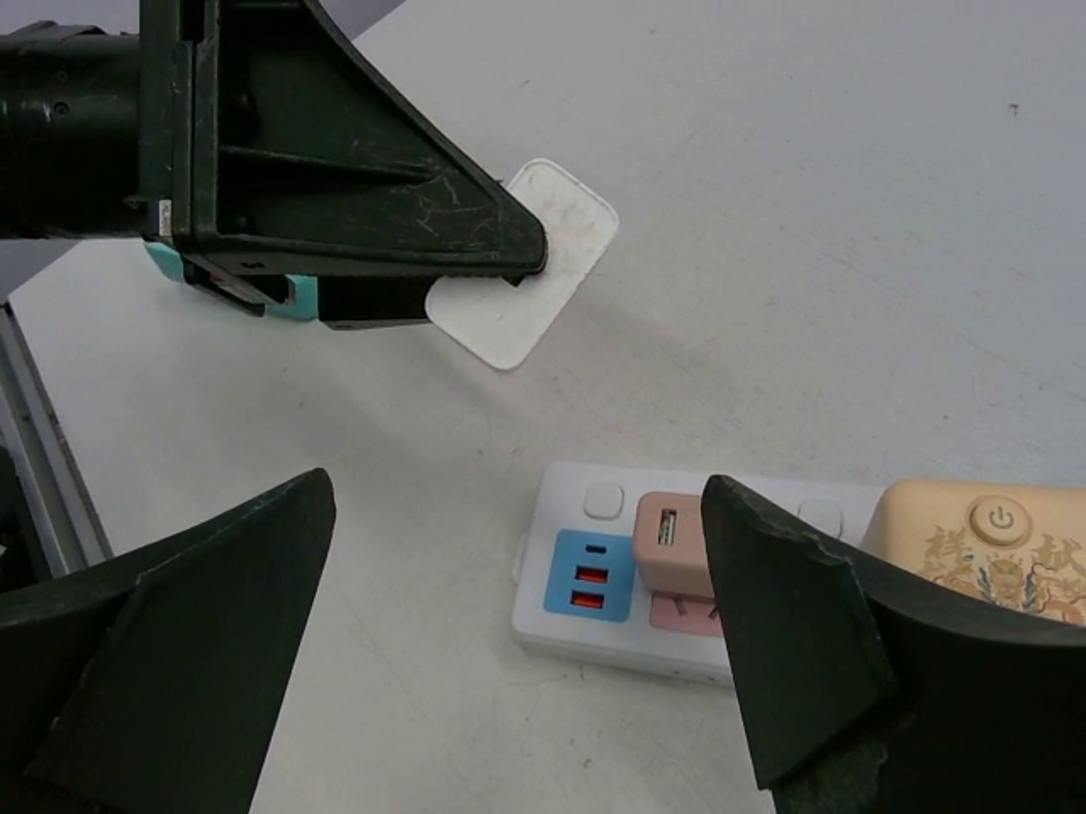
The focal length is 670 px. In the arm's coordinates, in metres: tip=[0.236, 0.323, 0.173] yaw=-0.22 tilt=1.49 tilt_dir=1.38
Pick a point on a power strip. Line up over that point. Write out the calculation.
Power strip: pixel (598, 502)
Going straight down, the gripper lands at: (615, 642)
Error right in the picture ≈ -0.003 m
Error up in the picture ≈ 0.056 m
Picture right, in the arm's axes = (cos(yaw), sin(yaw)) = (cos(-0.22), sin(-0.22)) = (0.976, -0.218)
Picture up, in the arm's axes = (-sin(yaw), cos(yaw)) = (0.218, 0.976)
Move = error right · picture right + error up · picture up = -0.003 · (0.976, -0.218) + 0.056 · (0.218, 0.976) = (0.009, 0.055) m
Target = tip + move = (0.236, 0.323) + (0.009, 0.055) = (0.245, 0.378) m
Length of the move = √(0.009² + 0.055²) = 0.056 m
Lined up to begin with (within 0.02 m)? 0.056 ≥ 0.02, so no
